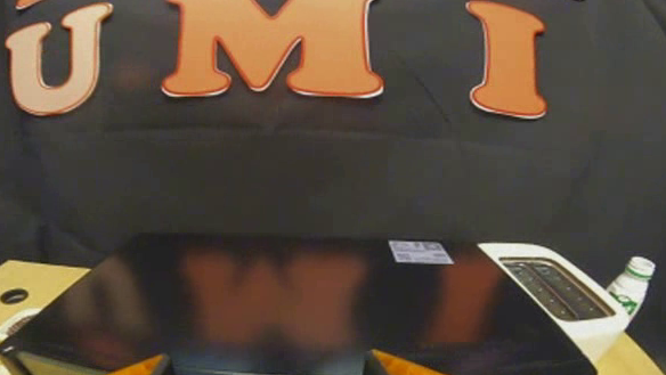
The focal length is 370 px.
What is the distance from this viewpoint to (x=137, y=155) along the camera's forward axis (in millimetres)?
708

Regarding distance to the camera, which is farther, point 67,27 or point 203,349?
point 67,27

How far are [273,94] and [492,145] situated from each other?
1.449 ft

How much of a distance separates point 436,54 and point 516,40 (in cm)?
18.8

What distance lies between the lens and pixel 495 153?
2.355ft

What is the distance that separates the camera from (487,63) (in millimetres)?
662

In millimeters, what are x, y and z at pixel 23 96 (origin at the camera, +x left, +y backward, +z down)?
(719, -651, -294)

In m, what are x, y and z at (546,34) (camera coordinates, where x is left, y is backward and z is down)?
(-0.462, -0.631, -0.382)

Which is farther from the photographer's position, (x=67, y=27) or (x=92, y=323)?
(x=67, y=27)

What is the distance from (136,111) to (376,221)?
21.86 inches

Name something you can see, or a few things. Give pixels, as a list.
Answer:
- toaster oven (284,309)
- white toaster (562,292)
- bottle (632,280)

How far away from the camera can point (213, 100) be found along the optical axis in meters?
0.674

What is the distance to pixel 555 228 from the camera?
78.4 cm

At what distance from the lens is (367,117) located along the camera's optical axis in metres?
0.689

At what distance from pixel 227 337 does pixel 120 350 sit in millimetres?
69

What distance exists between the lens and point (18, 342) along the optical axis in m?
0.155

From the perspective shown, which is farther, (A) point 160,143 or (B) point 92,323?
(A) point 160,143

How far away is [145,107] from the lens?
26.52 inches
